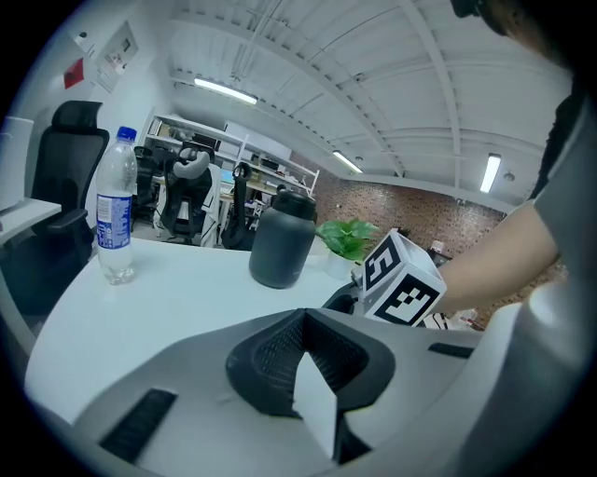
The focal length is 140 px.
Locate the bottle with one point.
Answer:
(115, 219)

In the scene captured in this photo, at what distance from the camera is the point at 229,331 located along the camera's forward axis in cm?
6.0

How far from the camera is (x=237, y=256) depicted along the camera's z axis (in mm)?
390

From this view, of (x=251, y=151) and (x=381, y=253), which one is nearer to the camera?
(x=381, y=253)

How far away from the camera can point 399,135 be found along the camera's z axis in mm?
2014

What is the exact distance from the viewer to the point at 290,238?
28.4 cm

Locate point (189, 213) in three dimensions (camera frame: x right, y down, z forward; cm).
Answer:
(-101.5, -20.3, 109.0)

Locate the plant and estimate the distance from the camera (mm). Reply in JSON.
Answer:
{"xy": [346, 238], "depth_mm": 456}

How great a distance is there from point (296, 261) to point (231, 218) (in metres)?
1.147

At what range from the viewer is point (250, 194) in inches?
127.83

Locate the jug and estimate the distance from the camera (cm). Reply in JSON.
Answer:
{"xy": [280, 246], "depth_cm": 28.6}

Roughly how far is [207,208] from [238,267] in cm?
108.2

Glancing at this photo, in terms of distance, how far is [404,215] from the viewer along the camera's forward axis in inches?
124.19

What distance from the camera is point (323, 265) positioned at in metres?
0.569

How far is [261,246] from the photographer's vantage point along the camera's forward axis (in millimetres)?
297

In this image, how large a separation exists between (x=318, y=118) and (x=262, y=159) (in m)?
1.572

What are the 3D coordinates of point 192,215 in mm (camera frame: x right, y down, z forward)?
(-1003, -188, 1117)

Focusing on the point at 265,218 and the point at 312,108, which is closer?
the point at 265,218

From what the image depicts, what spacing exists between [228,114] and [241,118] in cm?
33.0

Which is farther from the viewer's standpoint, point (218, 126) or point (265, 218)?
point (218, 126)
